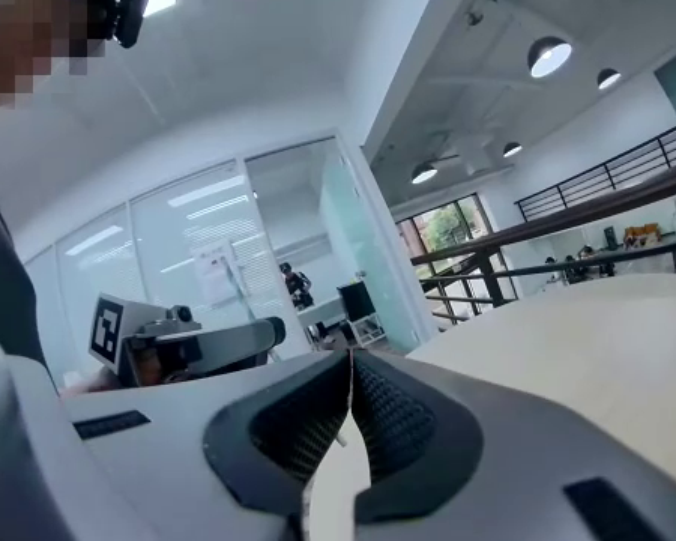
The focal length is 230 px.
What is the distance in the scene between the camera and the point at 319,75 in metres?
1.895

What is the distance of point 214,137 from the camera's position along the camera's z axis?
1.751 m

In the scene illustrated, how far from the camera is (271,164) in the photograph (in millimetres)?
1923

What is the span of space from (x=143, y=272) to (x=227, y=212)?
89.0 cm

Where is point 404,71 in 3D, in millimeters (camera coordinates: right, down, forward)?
(421, -1269, 1082)

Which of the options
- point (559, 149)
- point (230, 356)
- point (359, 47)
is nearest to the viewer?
point (230, 356)

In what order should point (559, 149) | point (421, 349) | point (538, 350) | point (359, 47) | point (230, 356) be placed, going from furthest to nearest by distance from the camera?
point (559, 149) → point (359, 47) → point (421, 349) → point (538, 350) → point (230, 356)

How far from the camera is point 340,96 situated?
1.921 meters

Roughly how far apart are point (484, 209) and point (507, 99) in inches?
127.56

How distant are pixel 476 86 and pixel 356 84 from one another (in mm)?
3566

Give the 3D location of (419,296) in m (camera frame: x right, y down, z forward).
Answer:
(0.717, 0.245, 1.944)

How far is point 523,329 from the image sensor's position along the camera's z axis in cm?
56.6

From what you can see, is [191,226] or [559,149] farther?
[559,149]

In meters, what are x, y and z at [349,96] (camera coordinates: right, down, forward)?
(0.090, -1.689, 1.826)

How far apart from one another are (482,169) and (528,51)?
254.8cm

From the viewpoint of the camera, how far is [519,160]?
5.053 m

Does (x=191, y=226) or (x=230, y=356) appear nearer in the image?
(x=230, y=356)

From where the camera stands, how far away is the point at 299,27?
1506mm

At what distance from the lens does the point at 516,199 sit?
19.138 feet

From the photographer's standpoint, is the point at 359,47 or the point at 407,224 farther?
the point at 407,224

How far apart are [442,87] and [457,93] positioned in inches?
21.09

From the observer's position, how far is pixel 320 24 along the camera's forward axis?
1486 millimetres

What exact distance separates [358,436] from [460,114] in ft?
19.562
